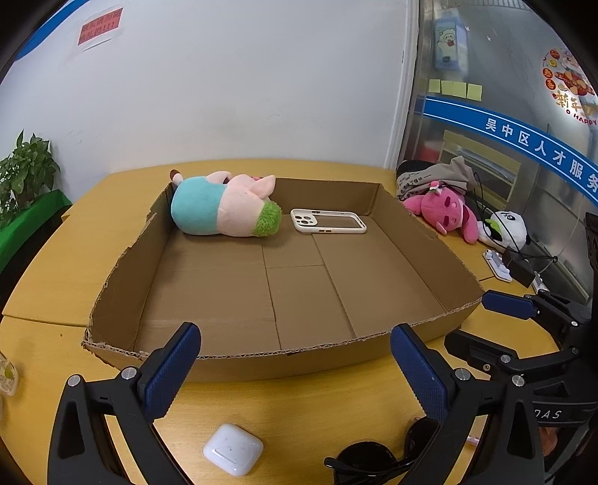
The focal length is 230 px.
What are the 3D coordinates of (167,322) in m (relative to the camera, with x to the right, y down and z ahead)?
(-0.151, 0.078, 0.230)

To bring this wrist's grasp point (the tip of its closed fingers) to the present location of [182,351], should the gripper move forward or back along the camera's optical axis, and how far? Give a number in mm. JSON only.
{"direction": "back", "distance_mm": 47}

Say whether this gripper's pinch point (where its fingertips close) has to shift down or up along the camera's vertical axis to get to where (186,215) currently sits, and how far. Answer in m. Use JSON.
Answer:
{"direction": "up", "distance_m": 0.097}

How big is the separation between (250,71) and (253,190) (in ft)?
2.200

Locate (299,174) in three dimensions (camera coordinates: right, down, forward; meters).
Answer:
(0.008, -0.275, 0.734)

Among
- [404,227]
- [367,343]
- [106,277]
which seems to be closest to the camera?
[367,343]

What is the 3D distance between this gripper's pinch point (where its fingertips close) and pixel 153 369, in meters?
0.085

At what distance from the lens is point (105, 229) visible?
0.371 m

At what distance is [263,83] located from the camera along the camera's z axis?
677 millimetres

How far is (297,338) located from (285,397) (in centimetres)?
7.0

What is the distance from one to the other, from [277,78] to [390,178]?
2.024ft

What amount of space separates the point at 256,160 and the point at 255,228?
1.988ft

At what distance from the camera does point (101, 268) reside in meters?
0.283

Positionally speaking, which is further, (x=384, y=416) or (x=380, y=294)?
(x=380, y=294)

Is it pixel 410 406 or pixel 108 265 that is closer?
pixel 410 406

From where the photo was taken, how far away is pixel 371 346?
0.183 m

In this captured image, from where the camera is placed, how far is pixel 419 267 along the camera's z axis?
0.354 meters

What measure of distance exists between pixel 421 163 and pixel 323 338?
855mm

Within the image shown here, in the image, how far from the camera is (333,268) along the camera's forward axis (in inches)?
13.60

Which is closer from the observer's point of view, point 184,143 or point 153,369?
point 153,369

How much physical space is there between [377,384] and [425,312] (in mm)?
142

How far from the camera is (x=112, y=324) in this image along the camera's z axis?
16.3 centimetres

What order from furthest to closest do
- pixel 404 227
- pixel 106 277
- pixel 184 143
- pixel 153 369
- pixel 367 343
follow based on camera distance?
pixel 184 143 > pixel 404 227 > pixel 106 277 > pixel 367 343 > pixel 153 369

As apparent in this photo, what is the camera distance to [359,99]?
79.2 centimetres

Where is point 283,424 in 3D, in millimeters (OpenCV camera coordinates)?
(-12, 153, 167)

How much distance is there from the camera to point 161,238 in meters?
0.316

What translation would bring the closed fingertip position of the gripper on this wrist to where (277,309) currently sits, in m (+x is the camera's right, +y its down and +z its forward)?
(-0.024, 0.030, 0.142)
